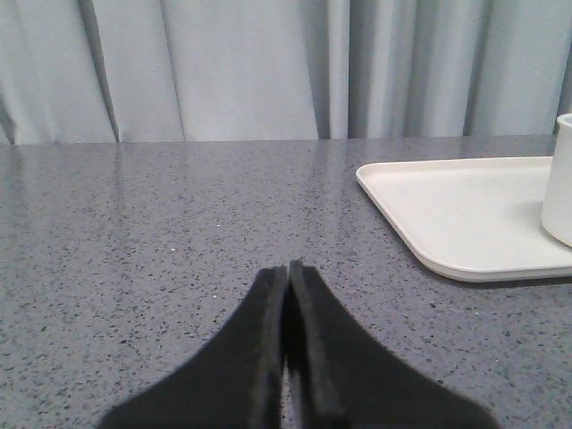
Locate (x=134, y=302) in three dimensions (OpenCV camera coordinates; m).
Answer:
(-0.090, 0.064, 0.261)

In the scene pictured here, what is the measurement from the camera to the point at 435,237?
1.106 ft

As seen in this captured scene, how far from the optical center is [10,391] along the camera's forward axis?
199 mm

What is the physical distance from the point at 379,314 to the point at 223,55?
0.420 m

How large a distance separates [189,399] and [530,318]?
24.4 cm

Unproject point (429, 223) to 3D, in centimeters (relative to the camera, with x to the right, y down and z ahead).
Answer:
(11.6, 2.4, 35.9)

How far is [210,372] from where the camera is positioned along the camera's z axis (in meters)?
0.066

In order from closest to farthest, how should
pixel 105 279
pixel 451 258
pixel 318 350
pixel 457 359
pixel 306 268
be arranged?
pixel 318 350 < pixel 306 268 < pixel 457 359 < pixel 105 279 < pixel 451 258

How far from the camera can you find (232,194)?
0.423 m

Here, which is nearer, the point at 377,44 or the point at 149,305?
the point at 149,305

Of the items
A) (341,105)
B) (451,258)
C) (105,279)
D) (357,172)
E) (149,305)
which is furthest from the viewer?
(341,105)

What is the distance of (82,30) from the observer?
1.753ft

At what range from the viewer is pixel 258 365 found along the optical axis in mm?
68

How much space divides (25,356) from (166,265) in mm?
98

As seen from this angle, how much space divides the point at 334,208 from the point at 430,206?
0.277 ft

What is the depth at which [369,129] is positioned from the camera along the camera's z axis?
24.72 inches

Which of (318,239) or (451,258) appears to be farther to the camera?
(318,239)

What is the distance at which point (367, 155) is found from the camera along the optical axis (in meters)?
0.543

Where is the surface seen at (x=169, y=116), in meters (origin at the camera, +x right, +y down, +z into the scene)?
(-0.157, -0.104, 0.587)

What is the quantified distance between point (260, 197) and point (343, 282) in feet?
0.520

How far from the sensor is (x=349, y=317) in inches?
3.35

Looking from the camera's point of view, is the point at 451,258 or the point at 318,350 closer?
the point at 318,350

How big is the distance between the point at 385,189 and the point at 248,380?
383 mm
